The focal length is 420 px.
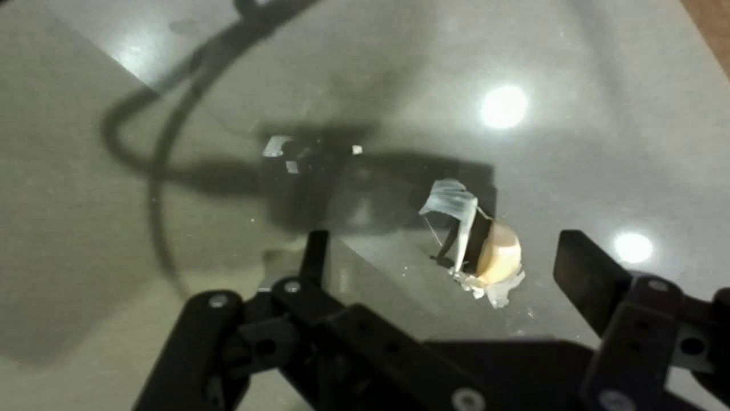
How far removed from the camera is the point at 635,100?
18.3cm

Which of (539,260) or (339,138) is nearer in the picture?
(339,138)

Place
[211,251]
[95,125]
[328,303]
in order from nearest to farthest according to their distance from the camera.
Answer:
[328,303] → [95,125] → [211,251]

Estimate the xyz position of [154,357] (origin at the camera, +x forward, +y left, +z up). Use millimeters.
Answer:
(203, 104, -73)

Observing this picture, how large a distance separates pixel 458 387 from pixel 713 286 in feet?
0.76

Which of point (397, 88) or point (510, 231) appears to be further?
point (510, 231)

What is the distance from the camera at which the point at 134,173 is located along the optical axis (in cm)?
17.1

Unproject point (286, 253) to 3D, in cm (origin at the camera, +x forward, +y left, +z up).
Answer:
(19.1, 3.7, -2.1)

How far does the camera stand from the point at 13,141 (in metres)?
0.16

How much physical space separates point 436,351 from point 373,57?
119 millimetres

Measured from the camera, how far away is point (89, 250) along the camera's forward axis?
0.592 feet

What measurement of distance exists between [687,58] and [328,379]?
0.20 m

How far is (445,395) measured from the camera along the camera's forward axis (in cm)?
7.0

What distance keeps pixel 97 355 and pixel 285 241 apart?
0.353 ft

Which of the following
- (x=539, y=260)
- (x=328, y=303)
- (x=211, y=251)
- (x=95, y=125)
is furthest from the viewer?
(x=539, y=260)

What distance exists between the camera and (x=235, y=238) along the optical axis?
0.610 feet

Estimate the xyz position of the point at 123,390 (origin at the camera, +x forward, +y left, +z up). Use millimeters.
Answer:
(208, 122, -91)

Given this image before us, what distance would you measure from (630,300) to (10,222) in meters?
0.22

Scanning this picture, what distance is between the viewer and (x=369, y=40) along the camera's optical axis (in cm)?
16.3

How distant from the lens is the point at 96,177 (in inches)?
6.68

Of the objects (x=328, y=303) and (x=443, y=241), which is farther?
(x=443, y=241)

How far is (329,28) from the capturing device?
0.16 m

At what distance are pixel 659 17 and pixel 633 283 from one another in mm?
121
